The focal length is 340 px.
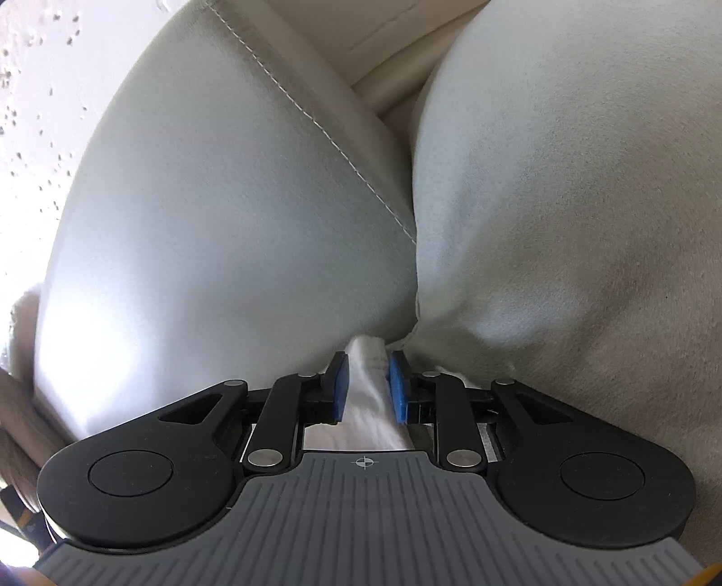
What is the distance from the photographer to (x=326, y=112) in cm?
18.1

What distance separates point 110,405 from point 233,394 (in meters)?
0.414

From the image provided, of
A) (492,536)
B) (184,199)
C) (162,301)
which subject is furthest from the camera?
(162,301)

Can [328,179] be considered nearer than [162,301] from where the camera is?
Yes

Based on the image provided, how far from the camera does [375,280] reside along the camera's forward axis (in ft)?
0.642

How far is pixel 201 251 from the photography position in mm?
200

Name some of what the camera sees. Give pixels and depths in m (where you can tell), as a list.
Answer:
- stitched cushion [203, 226]: 0.192 m
- soft pillow [564, 203]

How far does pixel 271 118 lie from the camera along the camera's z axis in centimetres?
16.6

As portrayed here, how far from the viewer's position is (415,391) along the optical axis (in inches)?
3.76

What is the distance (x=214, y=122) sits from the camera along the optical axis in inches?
6.47

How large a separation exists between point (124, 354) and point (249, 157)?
0.245m

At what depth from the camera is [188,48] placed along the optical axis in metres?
0.147

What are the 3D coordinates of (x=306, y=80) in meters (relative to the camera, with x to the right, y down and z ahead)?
(-0.042, -0.132, 0.181)

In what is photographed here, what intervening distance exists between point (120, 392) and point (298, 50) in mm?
400

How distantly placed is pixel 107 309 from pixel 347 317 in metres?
0.234

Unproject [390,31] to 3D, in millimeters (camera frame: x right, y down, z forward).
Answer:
(17, -234, 240)

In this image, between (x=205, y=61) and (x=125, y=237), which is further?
(x=125, y=237)

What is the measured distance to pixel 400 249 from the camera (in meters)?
0.189
